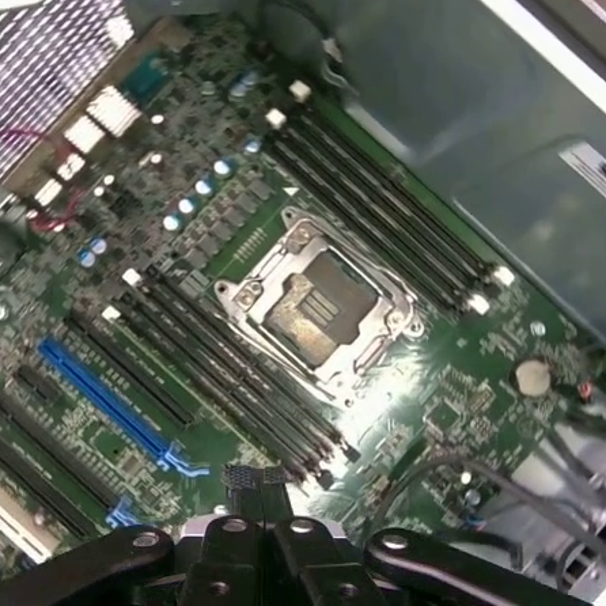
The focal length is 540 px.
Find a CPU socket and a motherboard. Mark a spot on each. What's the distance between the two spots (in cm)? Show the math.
CPU socket: pixel (319, 307), depth ≈ 29.7 cm
Motherboard: pixel (247, 292), depth ≈ 29.3 cm
Difference in the image plane ≈ 4.1 cm
Depth difference = 29.7 − 29.3 = 0.4 cm
Total distance = √(difference in the image plane² + depth difference²) = √(4.1² + 0.4²) = 4.1 cm
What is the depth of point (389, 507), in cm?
28.9
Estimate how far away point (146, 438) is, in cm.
28.9
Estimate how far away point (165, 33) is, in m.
0.278
